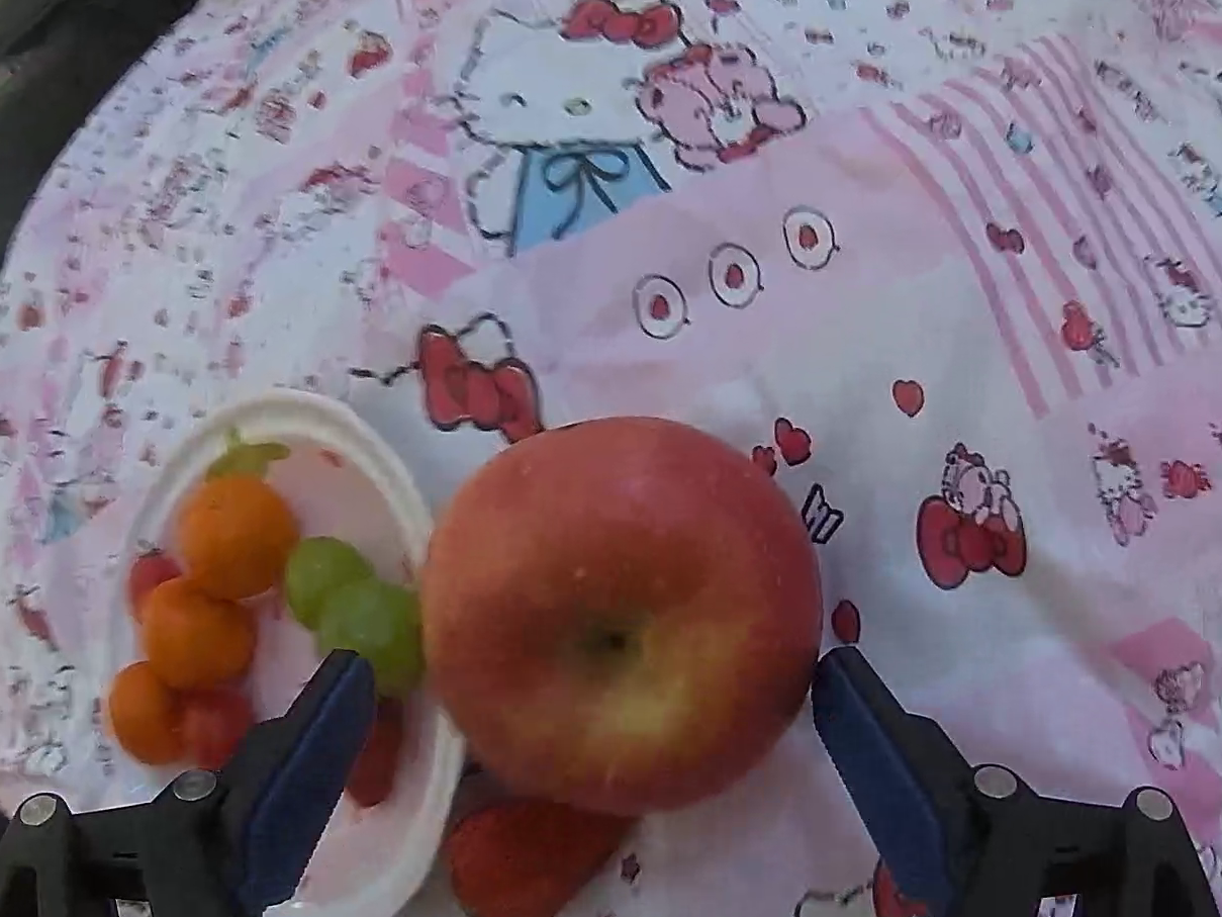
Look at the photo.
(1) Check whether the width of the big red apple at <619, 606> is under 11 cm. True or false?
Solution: true
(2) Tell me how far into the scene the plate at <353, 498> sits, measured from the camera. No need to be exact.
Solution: around 19 cm
